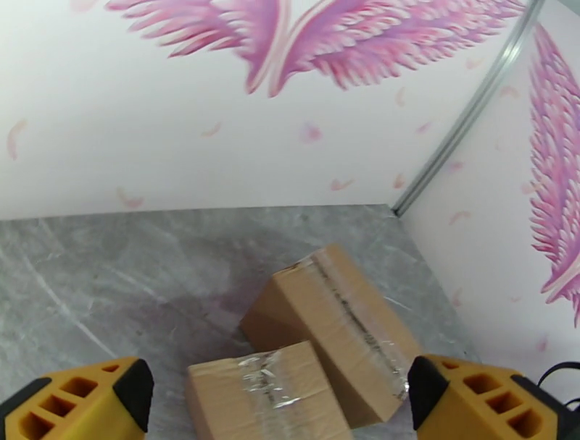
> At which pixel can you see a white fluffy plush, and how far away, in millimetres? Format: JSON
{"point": null, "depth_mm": null}
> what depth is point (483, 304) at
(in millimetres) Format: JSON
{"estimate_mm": 702}
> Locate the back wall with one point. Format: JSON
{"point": [217, 108]}
